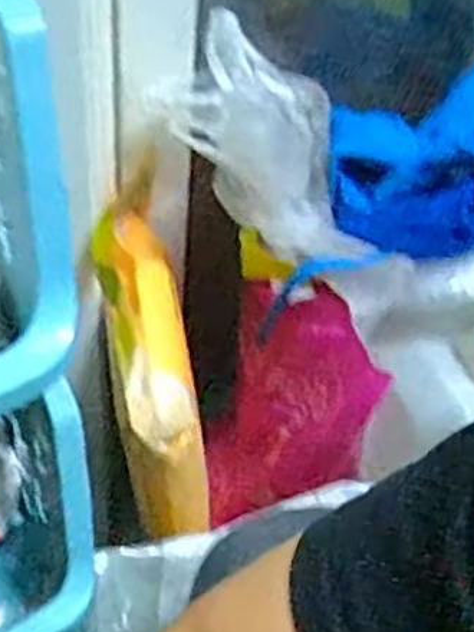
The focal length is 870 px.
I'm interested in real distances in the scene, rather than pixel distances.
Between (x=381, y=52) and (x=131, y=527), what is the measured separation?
20.45 inches

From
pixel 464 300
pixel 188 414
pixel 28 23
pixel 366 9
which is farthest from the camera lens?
pixel 366 9

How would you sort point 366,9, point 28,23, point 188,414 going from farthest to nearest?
1. point 366,9
2. point 188,414
3. point 28,23

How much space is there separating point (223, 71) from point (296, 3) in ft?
0.762

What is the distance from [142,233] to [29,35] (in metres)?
0.426

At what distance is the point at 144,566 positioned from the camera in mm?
653

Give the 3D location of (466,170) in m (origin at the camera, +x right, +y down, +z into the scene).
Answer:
(0.173, -0.107, 0.719)

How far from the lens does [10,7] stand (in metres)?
0.342

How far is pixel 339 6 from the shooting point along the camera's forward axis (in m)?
0.830

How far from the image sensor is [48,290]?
35.7 centimetres

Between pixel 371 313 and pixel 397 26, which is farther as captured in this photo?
pixel 397 26

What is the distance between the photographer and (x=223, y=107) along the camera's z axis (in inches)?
25.80

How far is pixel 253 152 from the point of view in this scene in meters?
0.685

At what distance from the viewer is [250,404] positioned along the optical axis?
79.5cm

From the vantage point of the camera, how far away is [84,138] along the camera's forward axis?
726mm

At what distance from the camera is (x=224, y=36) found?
623 mm

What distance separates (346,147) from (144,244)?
0.181 m

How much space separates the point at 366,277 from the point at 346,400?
0.340ft

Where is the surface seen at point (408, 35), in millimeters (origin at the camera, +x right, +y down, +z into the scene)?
(155, -253, 885)

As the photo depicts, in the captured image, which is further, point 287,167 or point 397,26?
point 397,26

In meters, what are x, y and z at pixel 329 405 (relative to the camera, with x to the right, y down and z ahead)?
(0.077, 0.078, 0.743)

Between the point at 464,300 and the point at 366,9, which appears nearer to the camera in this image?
the point at 464,300

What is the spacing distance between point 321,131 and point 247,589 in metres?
0.448
